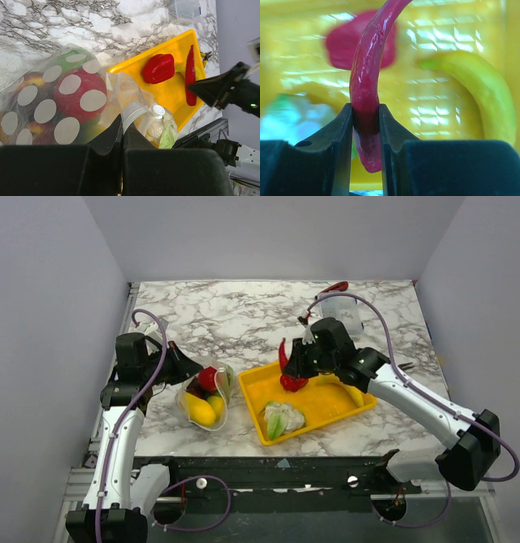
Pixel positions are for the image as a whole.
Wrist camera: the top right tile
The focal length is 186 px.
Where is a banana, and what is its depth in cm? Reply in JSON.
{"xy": [478, 86], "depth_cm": 19.4}
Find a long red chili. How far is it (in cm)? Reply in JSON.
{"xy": [368, 63], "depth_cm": 12.0}
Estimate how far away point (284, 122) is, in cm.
21.3
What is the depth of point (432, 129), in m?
0.28
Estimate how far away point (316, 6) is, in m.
0.23
